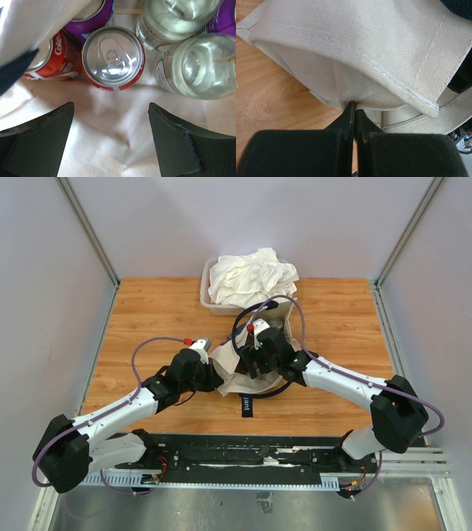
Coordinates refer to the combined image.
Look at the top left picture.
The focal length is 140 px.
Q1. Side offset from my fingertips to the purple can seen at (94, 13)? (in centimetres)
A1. Maybe 1.4 centimetres to the left.

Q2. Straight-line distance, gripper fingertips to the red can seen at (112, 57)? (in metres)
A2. That's about 0.051 metres.

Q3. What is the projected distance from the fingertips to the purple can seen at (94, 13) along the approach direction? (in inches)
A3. 2.2 inches along the approach axis.

